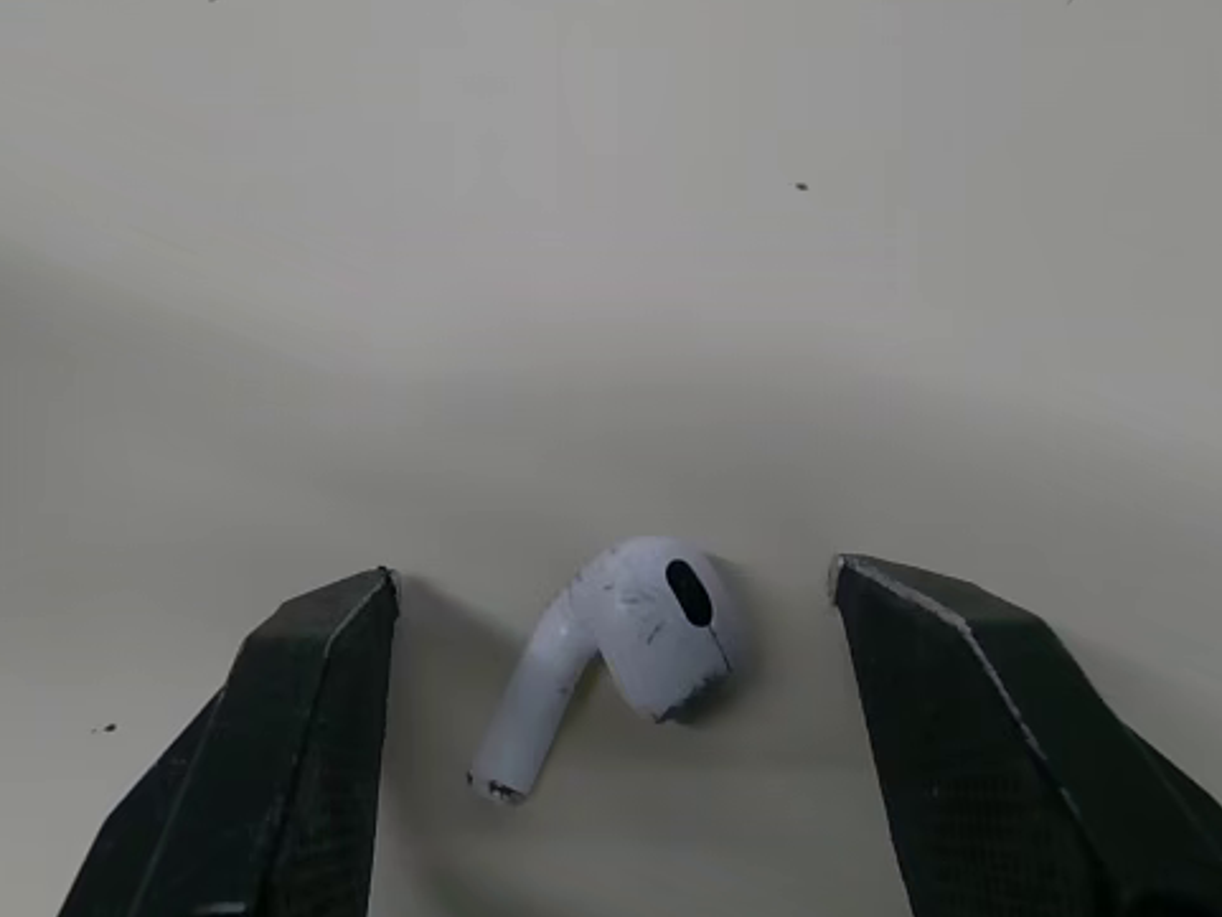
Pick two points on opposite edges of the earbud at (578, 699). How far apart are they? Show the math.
Actual size: about 3.2 cm
Endpoints: (485, 793), (713, 565)
Size in pixels = sqrt((713 - 485)^2 + (793 - 565)^2) = 322 px
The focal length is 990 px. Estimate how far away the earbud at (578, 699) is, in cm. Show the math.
Distance from the camera = focal length * actual size / size in pixels = 990 * 3.2 / 322 = 9.8 cm
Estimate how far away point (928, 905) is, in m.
0.080
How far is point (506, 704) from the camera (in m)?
0.098
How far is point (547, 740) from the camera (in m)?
0.097
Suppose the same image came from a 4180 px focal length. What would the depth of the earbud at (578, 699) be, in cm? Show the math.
Distance from the camera = focal length * actual size / size in pixels = 4180 * 3.2 / 322 = 41.5 cm
